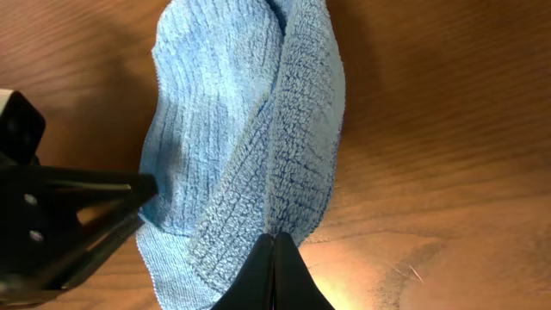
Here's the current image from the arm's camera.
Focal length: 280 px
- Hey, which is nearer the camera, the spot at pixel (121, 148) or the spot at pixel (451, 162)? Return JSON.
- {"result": "spot at pixel (451, 162)"}
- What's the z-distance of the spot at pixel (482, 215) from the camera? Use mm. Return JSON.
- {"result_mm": 166}
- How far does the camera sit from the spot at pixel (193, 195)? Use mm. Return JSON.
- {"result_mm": 205}
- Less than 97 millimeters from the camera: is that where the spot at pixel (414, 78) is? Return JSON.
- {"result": false}
